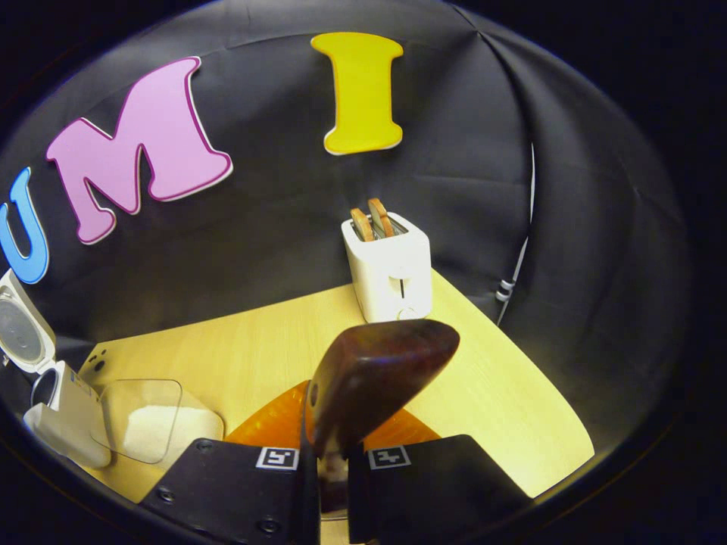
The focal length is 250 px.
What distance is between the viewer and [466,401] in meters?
0.259

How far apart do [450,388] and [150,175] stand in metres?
0.583

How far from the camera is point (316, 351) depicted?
393 mm

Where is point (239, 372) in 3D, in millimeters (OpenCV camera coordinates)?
(-213, 203, 354)

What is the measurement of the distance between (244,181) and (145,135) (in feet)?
0.677

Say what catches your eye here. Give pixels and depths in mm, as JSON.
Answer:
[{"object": "wooden spoon", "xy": [366, 378], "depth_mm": 54}, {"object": "toaster", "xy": [389, 265], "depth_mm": 350}]

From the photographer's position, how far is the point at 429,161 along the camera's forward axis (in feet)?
1.435

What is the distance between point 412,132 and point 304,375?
534 millimetres

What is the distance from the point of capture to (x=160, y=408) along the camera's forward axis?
230 millimetres

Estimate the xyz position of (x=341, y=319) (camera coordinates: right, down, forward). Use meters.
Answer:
(-0.042, 0.105, 0.465)

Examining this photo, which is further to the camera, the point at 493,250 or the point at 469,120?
the point at 493,250

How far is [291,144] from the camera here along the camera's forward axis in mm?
334

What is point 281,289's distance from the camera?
1.726 feet

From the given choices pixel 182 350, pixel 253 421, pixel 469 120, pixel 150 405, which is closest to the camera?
pixel 253 421

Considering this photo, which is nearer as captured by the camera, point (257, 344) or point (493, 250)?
point (257, 344)

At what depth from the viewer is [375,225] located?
458 millimetres

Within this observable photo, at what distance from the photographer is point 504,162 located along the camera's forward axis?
0.411 m

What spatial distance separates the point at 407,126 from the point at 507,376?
0.506 meters
